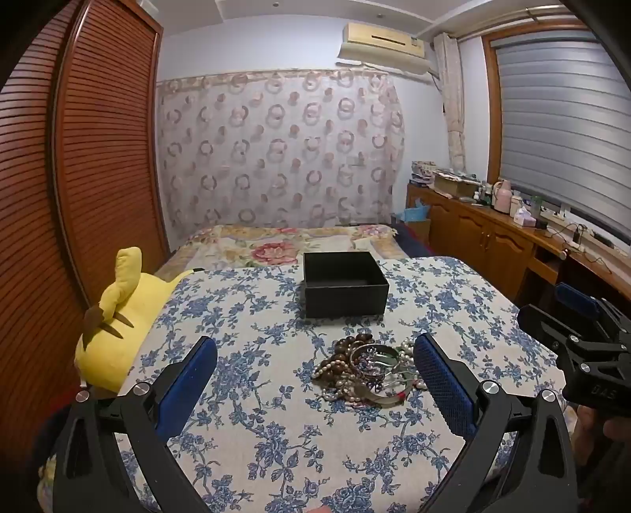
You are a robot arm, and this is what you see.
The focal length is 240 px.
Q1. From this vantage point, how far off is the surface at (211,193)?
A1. Roughly 78.8 inches from the viewpoint.

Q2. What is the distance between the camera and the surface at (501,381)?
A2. I'd estimate 9.1 inches.

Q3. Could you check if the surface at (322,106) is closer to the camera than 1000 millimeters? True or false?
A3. False

